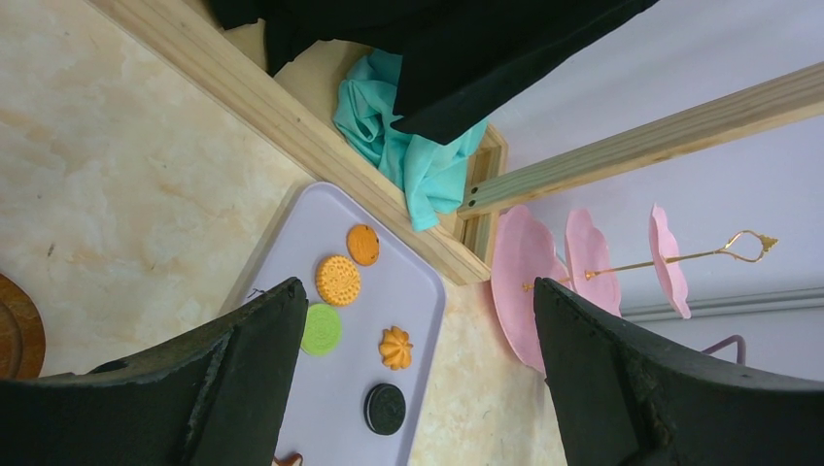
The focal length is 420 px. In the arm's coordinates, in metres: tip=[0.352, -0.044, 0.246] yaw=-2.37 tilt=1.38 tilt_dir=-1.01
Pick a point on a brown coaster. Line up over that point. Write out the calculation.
Brown coaster: pixel (21, 324)
Where the gripper would land: (179, 350)
Error right in the picture ≈ -0.087 m
Error up in the picture ≈ 0.004 m
Picture right, in the arm's axes = (cos(yaw), sin(yaw)) = (cos(-2.37), sin(-2.37)) = (-0.717, -0.697)
Picture up, in the arm's axes = (-sin(yaw), cos(yaw)) = (0.697, -0.717)
Move = error right × picture right + error up × picture up = -0.087 × (-0.717, -0.697) + 0.004 × (0.697, -0.717) = (0.065, 0.058) m
New position = tip + move = (0.352, -0.044) + (0.065, 0.058) = (0.417, 0.014) m
Length of the move = √(0.065² + 0.058²) = 0.087 m
Lined up before moving (within 0.02 m)? 0.087 ≥ 0.02, so no
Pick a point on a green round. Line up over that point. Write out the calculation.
Green round: pixel (325, 327)
Where the gripper would land: (179, 350)
Error right in the picture ≈ 0.113 m
Error up in the picture ≈ 0.032 m
Picture right, in the arm's axes = (cos(yaw), sin(yaw)) = (cos(-2.37), sin(-2.37)) = (-0.717, -0.697)
Picture up, in the arm's axes = (-sin(yaw), cos(yaw)) = (0.697, -0.717)
Move = error right × picture right + error up × picture up = 0.113 × (-0.717, -0.697) + 0.032 × (0.697, -0.717) = (-0.059, -0.102) m
New position = tip + move = (0.352, -0.044) + (-0.059, -0.102) = (0.293, -0.146) m
Length of the move = √((-0.059)² + (-0.102)²) = 0.118 m
Lined up before moving (within 0.02 m)? 0.118 ≥ 0.02, so no
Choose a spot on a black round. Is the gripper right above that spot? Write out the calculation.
Black round: pixel (385, 407)
Where the gripper would land: (179, 350)
Error right in the picture ≈ 0.189 m
Error up in the picture ≈ -0.032 m
Picture right, in the arm's axes = (cos(yaw), sin(yaw)) = (cos(-2.37), sin(-2.37)) = (-0.717, -0.697)
Picture up, in the arm's axes = (-sin(yaw), cos(yaw)) = (0.697, -0.717)
Move = error right × picture right + error up × picture up = 0.189 × (-0.717, -0.697) + (-0.032) × (0.697, -0.717) = (-0.158, -0.109) m
New position = tip + move = (0.352, -0.044) + (-0.158, -0.109) = (0.194, -0.153) m
Length of the move = √((-0.158)² + (-0.109)²) = 0.192 m
Lined up (within 0.02 m)? 0.192 ≥ 0.02, so no
